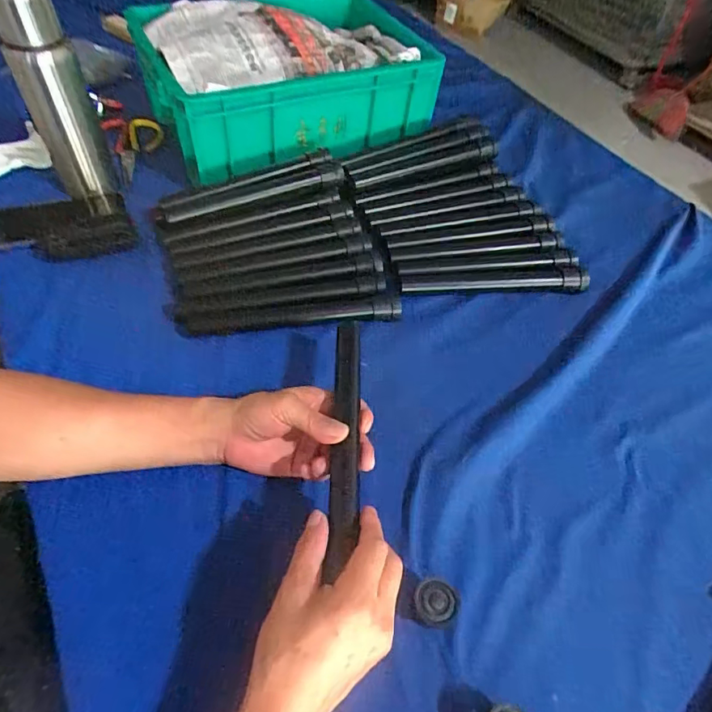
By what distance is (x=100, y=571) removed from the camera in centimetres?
40.0

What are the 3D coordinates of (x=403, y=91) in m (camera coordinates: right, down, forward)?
(0.070, -0.390, 0.709)

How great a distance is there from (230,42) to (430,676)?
2.426ft

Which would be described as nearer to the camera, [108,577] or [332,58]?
[108,577]

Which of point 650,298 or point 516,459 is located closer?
point 516,459

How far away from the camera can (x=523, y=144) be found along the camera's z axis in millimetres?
801

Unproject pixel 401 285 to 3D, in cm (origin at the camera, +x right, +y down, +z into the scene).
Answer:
(5.7, -8.8, 59.6)

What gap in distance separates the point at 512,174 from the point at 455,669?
0.674m

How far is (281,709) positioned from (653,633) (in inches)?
12.36

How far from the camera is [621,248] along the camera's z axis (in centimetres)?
70.1

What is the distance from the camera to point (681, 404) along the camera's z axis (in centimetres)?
55.1

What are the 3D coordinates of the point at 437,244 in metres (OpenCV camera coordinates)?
(0.108, -0.148, 0.638)

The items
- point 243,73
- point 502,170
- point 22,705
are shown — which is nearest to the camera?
point 22,705

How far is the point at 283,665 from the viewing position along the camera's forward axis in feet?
0.956

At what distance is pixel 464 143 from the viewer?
2.403ft

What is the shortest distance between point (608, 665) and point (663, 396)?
0.995 feet

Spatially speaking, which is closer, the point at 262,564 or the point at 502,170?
the point at 262,564

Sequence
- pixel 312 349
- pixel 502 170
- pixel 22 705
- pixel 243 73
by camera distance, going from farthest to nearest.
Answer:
pixel 502 170 > pixel 243 73 > pixel 312 349 > pixel 22 705

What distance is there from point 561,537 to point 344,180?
0.509 m

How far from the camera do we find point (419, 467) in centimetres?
48.2

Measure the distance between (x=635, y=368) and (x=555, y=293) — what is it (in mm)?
131

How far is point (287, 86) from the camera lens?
1.983 ft

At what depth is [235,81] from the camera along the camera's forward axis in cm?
60.6
